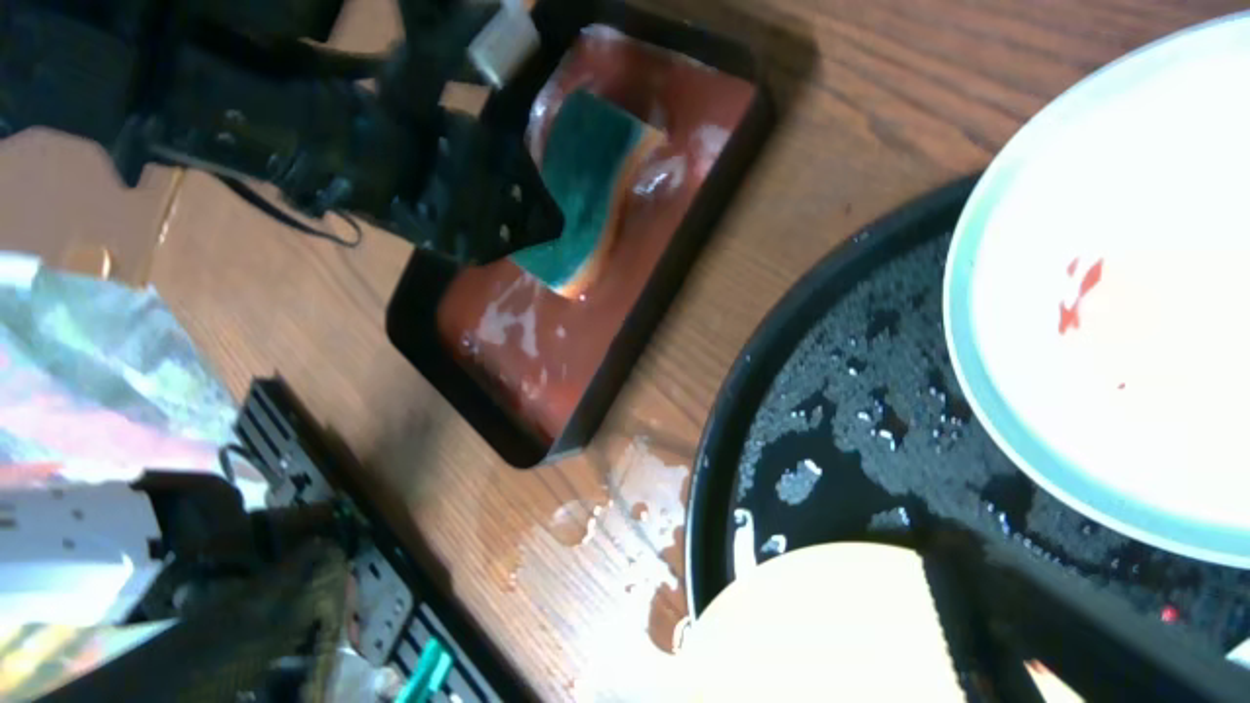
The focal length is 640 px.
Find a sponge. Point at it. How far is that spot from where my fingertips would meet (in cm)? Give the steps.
Where the fingertips would meet: at (617, 581), depth ≈ 9.5 cm
Sponge: at (600, 143), depth ≈ 38.4 cm
Ahead = object depth - fingertip depth = 38.4 - 9.5 = 28.9 cm
Right of the fingertips ≈ -1.1 cm
Down from the fingertips ≈ -15.9 cm
Straight-line distance = √(ahead² + right² + down²) = √(28.9² + (-1.1)² + (-15.9)²) = 33.0 cm
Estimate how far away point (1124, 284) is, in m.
0.243
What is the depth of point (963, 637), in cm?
8.7
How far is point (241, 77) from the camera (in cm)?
22.7
